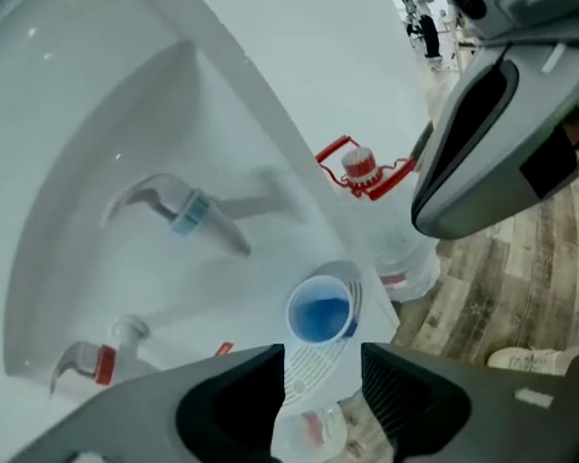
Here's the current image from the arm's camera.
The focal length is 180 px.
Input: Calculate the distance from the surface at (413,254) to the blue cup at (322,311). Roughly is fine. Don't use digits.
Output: thirty-two centimetres
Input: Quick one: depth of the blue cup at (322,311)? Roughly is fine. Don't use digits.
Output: nineteen centimetres
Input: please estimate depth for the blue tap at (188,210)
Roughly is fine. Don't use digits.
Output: eight centimetres
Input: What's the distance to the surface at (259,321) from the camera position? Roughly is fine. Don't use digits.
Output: eighteen centimetres
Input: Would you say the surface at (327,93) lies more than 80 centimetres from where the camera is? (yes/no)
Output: no
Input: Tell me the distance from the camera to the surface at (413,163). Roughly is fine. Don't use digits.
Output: twenty-six centimetres
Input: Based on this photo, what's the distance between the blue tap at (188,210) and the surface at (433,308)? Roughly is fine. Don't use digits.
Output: seventy centimetres
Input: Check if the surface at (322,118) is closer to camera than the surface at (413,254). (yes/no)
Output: no
